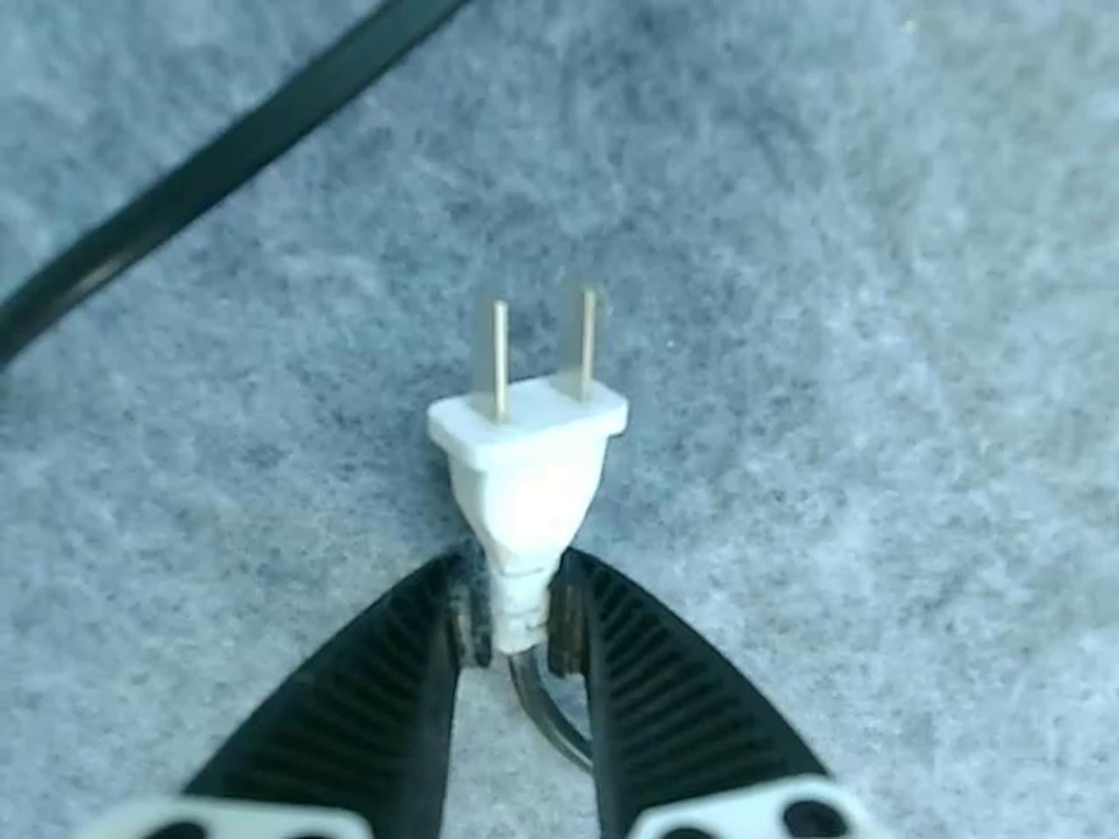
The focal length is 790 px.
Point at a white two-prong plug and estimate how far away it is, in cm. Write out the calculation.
Location: (521, 444)
Edges: (454, 491), (606, 446)
Apparent size = √((606 − 454)² + (491 − 446)²) = 159 px
Actual size ≈ 2.1 cm
Distance = focal length × actual size ÷ apparent size = 790 × 2.1 ÷ 159 = 10.4 cm
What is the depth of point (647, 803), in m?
0.08
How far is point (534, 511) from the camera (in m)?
0.10
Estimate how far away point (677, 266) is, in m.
0.10
